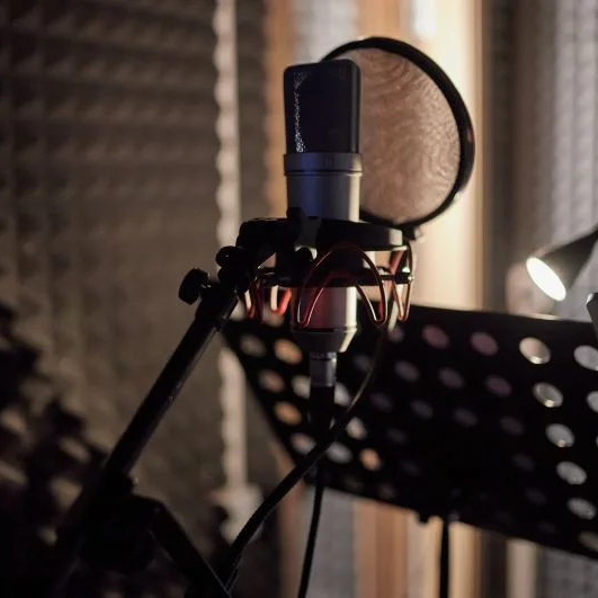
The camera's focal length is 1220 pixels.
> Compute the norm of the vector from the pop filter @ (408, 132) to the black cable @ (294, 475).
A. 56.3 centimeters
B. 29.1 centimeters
B. 29.1 centimeters
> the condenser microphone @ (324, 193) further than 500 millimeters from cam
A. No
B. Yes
B. Yes
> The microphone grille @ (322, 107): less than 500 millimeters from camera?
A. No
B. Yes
A. No
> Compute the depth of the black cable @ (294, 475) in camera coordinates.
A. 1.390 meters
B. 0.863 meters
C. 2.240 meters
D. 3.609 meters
B. 0.863 meters
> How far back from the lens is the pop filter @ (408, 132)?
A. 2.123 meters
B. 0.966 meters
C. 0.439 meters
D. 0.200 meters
B. 0.966 meters
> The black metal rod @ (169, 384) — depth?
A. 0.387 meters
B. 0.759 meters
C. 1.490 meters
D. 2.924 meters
B. 0.759 meters
